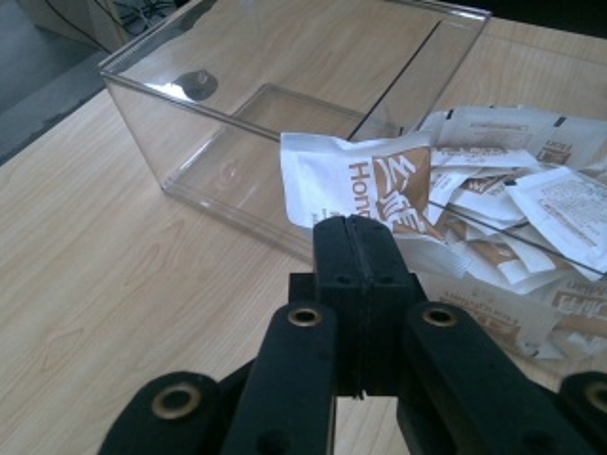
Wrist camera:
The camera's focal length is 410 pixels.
### What distance is pixel (353, 268) from the camera at? Roughly is fine.
About 0.09 m

### Is pixel (220, 124) in front of pixel (243, 321), as seen from the camera?
Yes

### Who is nearer to the camera, pixel (562, 429) or pixel (562, 160)?
Pixel (562, 429)

### Which is nearer to us in this shot, pixel (50, 69) or pixel (129, 232)?
Pixel (129, 232)

### If you measured straight from pixel (562, 429) to pixel (243, 321) with a ruler, what would you get? Roughly is fine.
About 0.22 m

